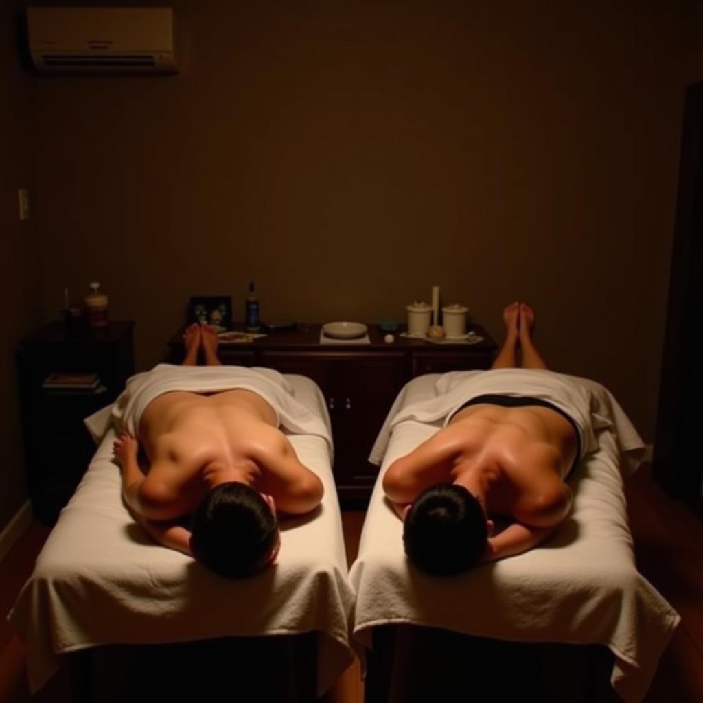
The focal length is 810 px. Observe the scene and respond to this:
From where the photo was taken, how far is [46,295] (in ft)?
11.7

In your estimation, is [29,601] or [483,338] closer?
[29,601]

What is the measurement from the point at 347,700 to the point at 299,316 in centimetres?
185

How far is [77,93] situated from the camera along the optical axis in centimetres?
340

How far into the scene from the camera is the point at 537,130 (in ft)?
11.5

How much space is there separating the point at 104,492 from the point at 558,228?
7.73 feet

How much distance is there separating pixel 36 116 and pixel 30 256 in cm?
59

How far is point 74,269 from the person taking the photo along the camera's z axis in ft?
11.7

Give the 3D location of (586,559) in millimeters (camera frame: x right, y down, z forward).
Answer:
(520, 459, 1784)

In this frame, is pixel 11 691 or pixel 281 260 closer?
pixel 11 691

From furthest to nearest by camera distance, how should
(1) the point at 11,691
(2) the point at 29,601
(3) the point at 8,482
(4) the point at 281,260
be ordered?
(4) the point at 281,260
(3) the point at 8,482
(1) the point at 11,691
(2) the point at 29,601

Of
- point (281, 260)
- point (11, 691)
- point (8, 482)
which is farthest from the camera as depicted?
point (281, 260)

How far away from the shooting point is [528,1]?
3.37 m

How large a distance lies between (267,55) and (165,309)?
1.19 meters

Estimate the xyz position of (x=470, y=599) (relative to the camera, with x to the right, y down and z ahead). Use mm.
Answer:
(259, 539, 1753)

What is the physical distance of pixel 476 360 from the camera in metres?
3.29

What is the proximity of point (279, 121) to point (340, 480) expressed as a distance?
61.3 inches

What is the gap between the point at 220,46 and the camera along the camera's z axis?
339cm

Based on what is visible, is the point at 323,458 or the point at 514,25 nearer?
the point at 323,458

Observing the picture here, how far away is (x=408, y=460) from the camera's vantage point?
202 cm

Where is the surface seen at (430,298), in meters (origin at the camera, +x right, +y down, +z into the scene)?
(0.36, -0.24, 3.65)

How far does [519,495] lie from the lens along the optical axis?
1892 millimetres

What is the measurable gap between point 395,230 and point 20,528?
197cm
